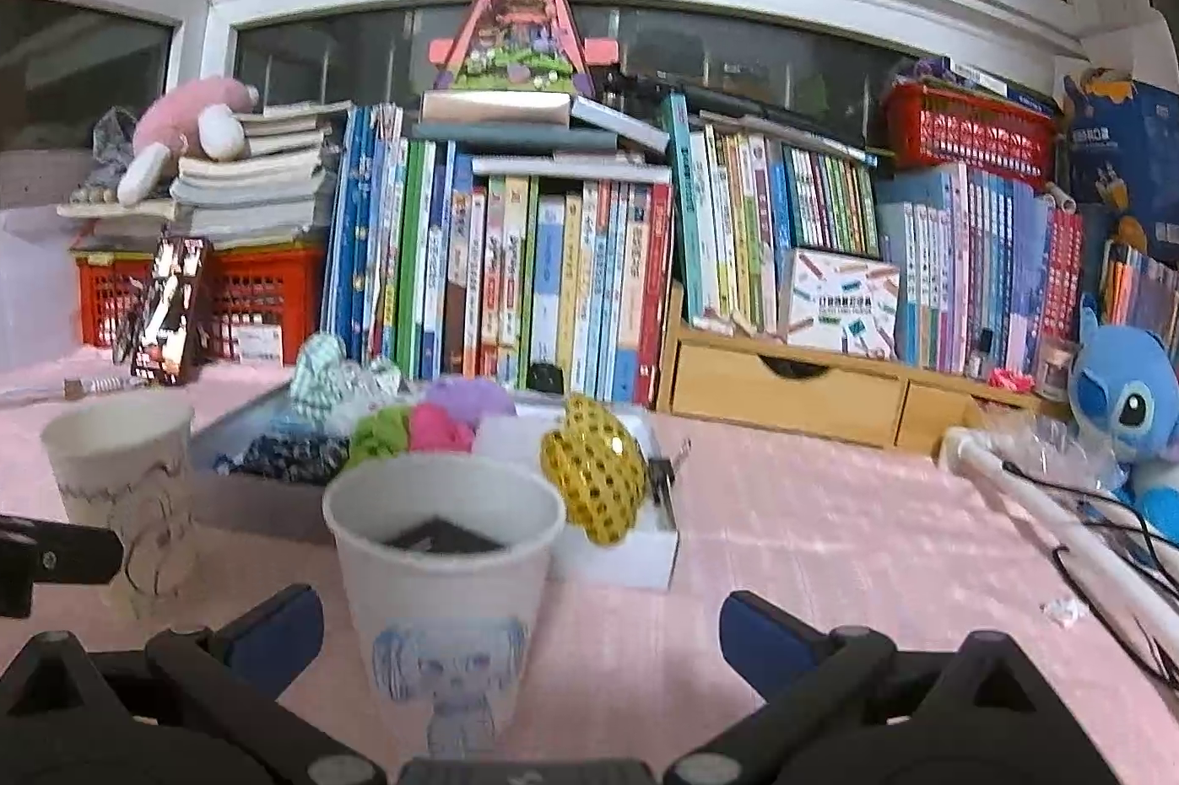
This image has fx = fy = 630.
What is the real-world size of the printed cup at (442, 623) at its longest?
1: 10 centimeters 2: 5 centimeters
1: 10 centimeters
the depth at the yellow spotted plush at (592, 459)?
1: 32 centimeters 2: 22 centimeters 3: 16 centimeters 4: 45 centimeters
1: 32 centimeters
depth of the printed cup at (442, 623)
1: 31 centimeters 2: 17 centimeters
2: 17 centimeters
